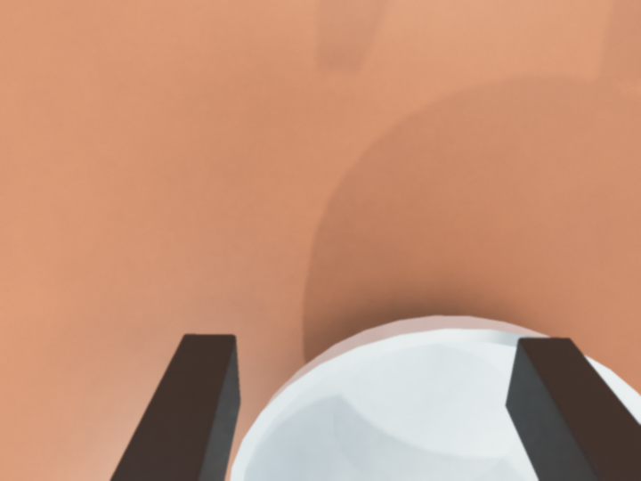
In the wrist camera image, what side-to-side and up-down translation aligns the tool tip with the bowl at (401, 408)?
1.2 cm to the right, 4.2 cm down
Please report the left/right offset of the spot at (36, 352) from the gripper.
9.1 cm to the left
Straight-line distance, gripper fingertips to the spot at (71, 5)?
10.0 cm
